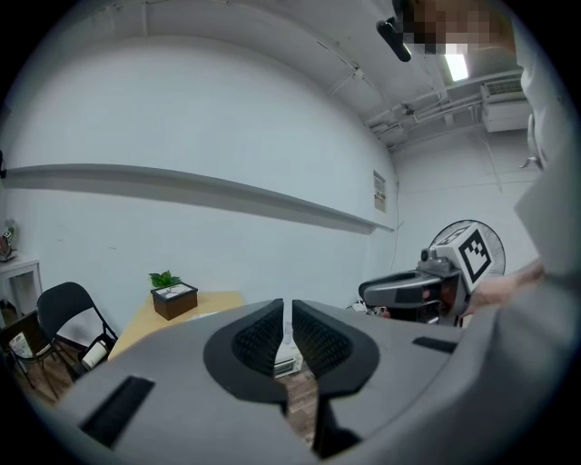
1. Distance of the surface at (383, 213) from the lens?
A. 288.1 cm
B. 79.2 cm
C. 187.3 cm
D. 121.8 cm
C
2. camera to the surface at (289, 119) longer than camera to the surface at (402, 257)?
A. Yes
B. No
B
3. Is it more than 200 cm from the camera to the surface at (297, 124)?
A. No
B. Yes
A
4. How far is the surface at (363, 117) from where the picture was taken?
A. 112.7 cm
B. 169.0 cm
B
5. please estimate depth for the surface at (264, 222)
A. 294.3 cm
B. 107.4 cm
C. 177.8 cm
B
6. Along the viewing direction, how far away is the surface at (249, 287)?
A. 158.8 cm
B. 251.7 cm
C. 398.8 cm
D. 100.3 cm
D
